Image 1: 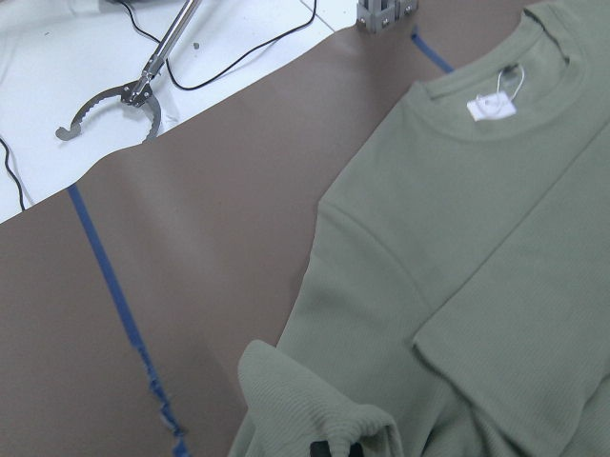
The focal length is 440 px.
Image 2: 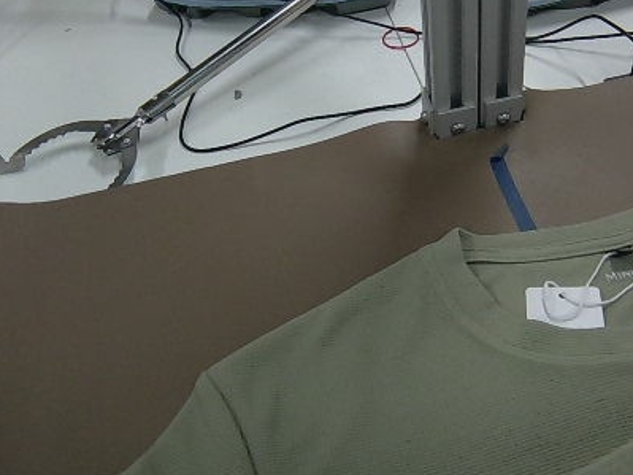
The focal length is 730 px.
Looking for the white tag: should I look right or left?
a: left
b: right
b
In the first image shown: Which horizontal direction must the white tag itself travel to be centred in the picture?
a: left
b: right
a
